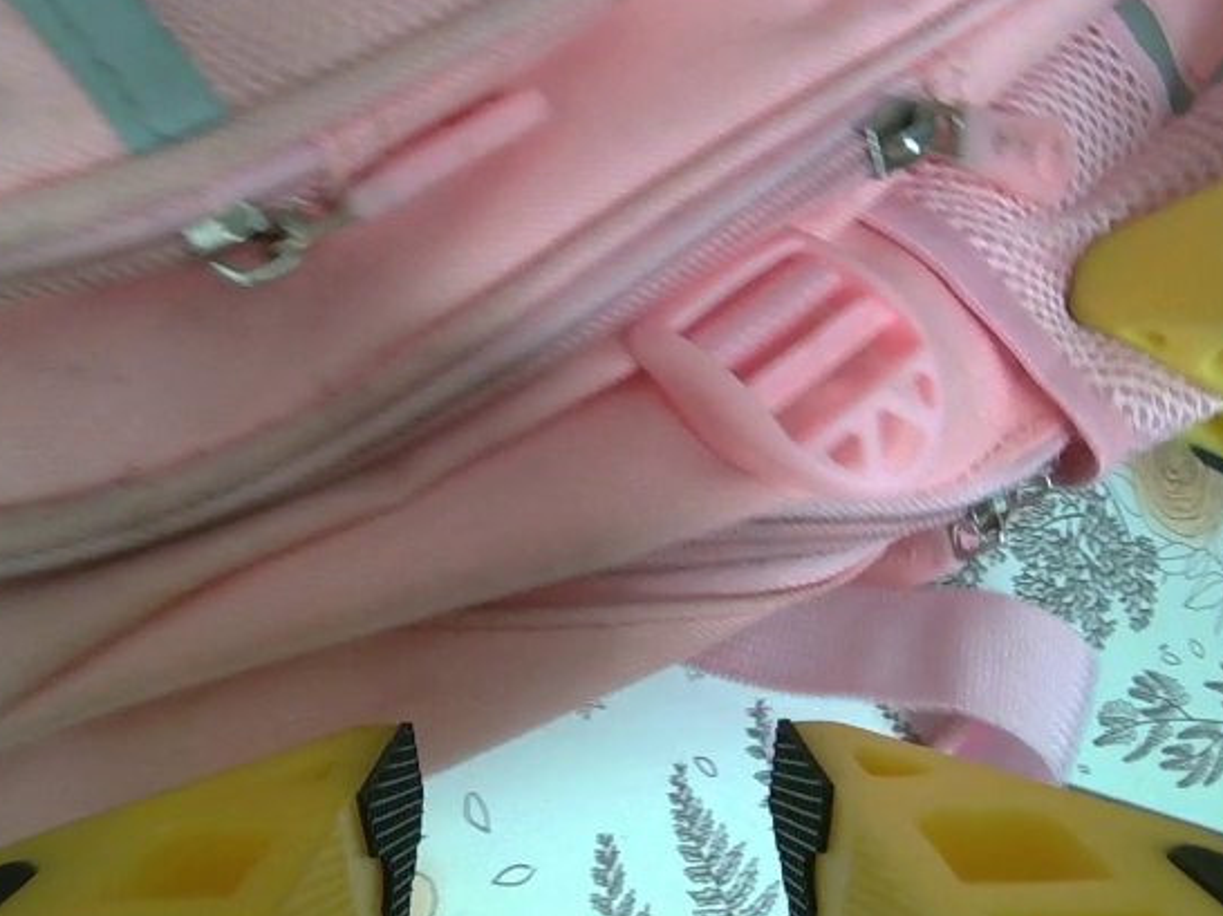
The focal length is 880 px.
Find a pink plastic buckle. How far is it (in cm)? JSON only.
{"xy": [787, 361], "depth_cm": 11.5}
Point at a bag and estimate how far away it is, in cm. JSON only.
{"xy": [453, 319], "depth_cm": 10.4}
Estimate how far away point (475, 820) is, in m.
0.142
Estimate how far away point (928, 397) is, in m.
0.127
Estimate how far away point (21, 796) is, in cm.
11.6
